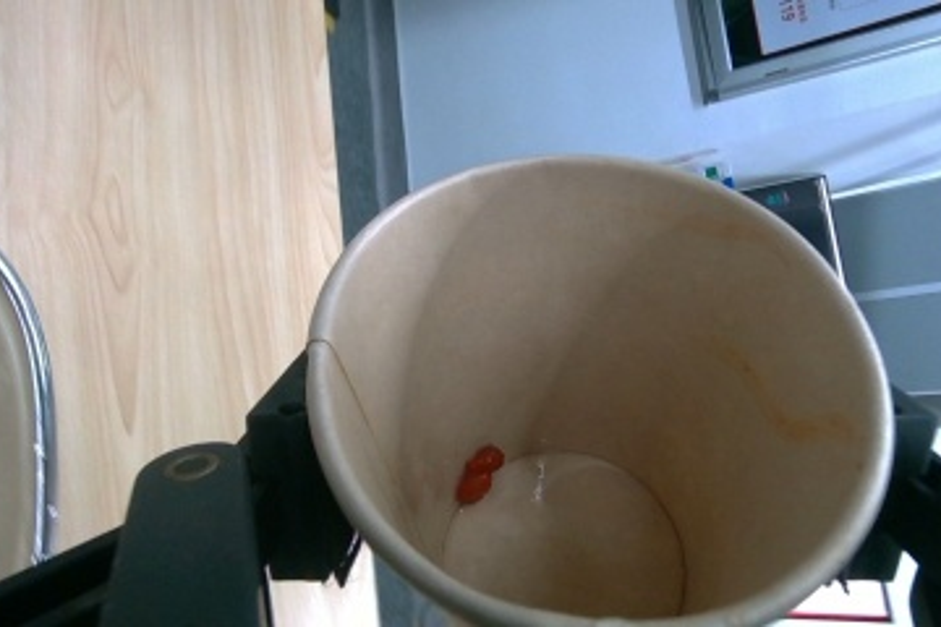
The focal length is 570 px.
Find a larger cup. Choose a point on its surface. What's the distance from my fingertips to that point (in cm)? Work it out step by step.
Where the fingertips would meet: pixel (558, 346), depth: about 11.2 cm
Larger cup: pixel (578, 314), depth: about 12.4 cm
Ahead = object depth - fingertip depth = 12.4 - 11.2 = 1.2 cm
Right of the fingertips: about 0.5 cm
Down from the fingertips: about -0.6 cm
Distance = sqrt(ahead^2 + right^2 + down^2) = sqrt(1.2^2 + 0.5^2 + (-0.6)^2) = 1.4 cm
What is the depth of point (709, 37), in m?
1.33
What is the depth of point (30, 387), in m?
0.14
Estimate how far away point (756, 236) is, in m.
0.09
